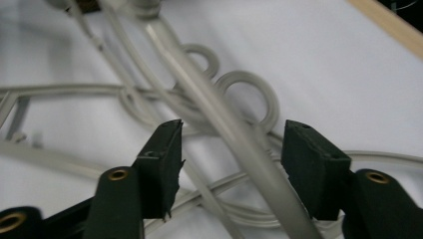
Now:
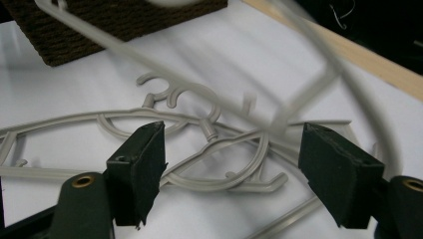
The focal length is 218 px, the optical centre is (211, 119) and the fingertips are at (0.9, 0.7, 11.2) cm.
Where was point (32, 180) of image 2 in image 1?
[31, 161]
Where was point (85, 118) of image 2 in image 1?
[97, 89]
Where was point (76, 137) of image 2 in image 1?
[86, 112]
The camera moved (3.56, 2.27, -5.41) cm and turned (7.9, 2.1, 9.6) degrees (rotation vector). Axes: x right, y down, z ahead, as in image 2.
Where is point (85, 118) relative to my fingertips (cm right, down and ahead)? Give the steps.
Match in image 1: (97, 89)
Lens distortion: small
With the camera's turn undone = (97, 89) rotated by (-7.9, -2.1, -9.6) degrees = (86, 139)
Shift in y = 139 − 118 = 21 px
Pixels from centre = 139 − 119 = 20 px
Depth = (focal length × move down − pixels from centre × move ahead) ÷ shift = (218 × 2.27 − 20 × (-5.41)) ÷ 21 = (494.86 − (-108.2)) ÷ 21 = 603.06 ÷ 21 = 28.7 cm
Right of the camera = (x − centre x) × depth ÷ focal length = (85 − 211) × 28.7 ÷ 218 = -16.6 cm
Down from the camera = (y − centre y) × depth ÷ focal length = (118 − 119) × 28.7 ÷ 218 = -0.1 cm
Offset = (right, down, depth) − fingertips = (-16.6, -0.1, 28.7) − (0.9, 0.7, 11.2) = (-17.5, -0.8, 17.5) cm
Is that point where the fingertips would close? no
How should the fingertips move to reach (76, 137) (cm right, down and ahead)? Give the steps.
Match in image 1: (86, 112)
Lens distortion: small
With the camera's turn undone = (86, 112) rotated by (-7.9, -2.1, -9.6) degrees = (77, 165)
Shift in y = 165 − 137 = 28 px
Pixels from centre = 165 − 119 = 46 px
Depth = (focal length × move down − pixels from centre × move ahead) ÷ shift = (218 × 2.27 − 46 × (-5.41)) ÷ 28 = (494.86 − (-248.86)) ÷ 28 = 743.72 ÷ 28 = 26.6 cm
Right of the camera ≈ -16.6 cm
Down from the camera ≈ 2.3 cm
Offset = (right, down, depth) − fingertips = (-16.6, 2.3, 26.6) − (0.9, 0.7, 11.2) = (-17.5, 1.6, 15.4) cm
Is that point where the fingertips would close? no
